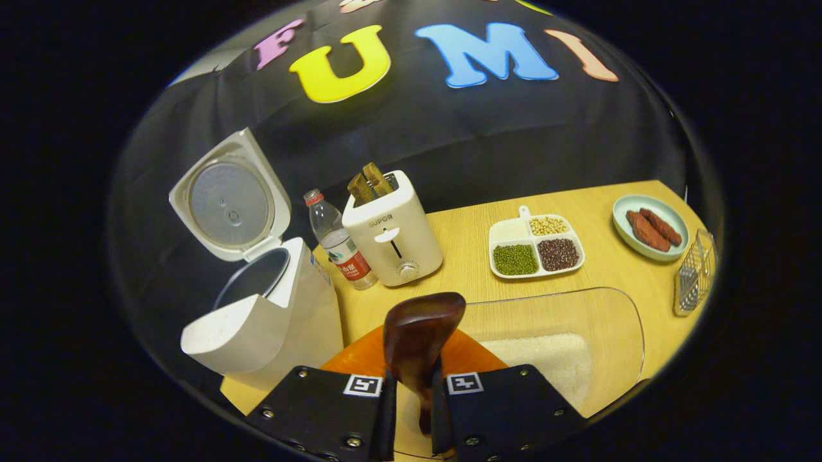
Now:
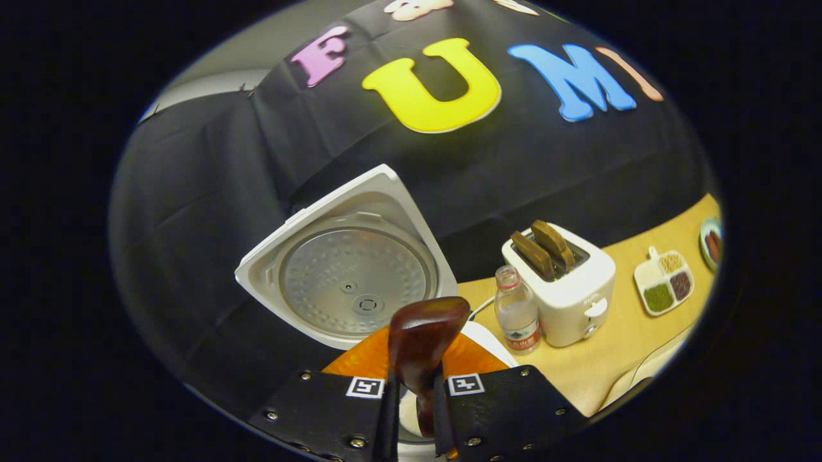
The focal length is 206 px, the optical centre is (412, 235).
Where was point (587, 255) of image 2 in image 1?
[397, 187]
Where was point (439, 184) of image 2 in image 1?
[328, 143]
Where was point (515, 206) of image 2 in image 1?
[389, 162]
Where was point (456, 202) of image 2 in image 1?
[340, 158]
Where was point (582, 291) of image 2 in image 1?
[366, 218]
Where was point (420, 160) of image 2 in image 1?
[319, 123]
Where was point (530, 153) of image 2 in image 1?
[405, 115]
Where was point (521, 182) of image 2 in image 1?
[395, 140]
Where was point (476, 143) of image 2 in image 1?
[359, 109]
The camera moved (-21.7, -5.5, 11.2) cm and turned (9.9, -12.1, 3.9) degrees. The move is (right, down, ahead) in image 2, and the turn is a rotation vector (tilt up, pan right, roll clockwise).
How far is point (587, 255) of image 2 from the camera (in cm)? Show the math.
Same point in image 1: (397, 187)
Lens distortion: too large to triangulate
Depth ≈ 22.3 cm
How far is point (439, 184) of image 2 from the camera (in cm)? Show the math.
Same point in image 1: (328, 143)
Lens distortion: too large to triangulate
Depth ≈ 50.3 cm
